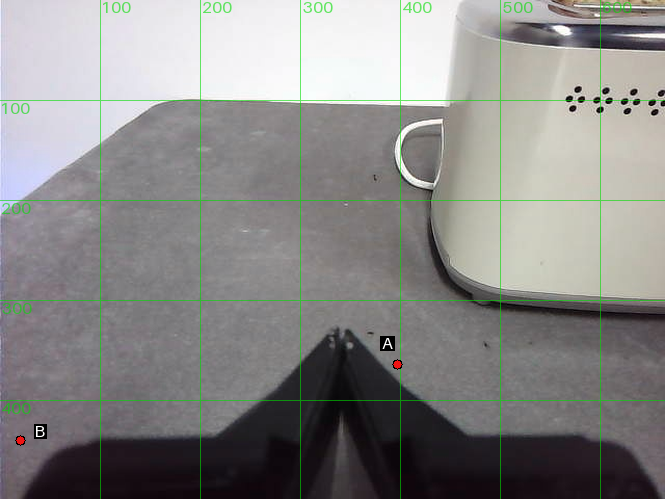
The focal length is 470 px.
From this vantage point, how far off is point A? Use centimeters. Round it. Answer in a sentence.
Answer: Measured from the camera, point A is 28 centimeters away.
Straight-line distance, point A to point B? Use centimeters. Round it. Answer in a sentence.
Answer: Point A and point B are 21 centimeters apart.
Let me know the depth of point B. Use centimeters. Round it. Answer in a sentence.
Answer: The z-distance from the camera to point B is 24 centimeters.
